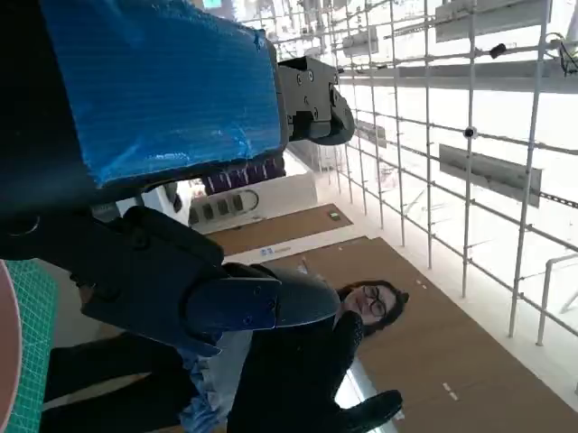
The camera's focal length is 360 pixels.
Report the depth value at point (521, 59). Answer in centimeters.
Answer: 236.6 cm.
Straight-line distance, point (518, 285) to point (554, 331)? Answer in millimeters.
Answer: 401 mm.
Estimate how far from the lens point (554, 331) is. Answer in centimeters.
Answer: 236.0 cm.
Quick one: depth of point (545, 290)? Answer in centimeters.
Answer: 243.9 cm.
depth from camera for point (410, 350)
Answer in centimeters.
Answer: 232.8 cm.
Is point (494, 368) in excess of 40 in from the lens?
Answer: Yes.
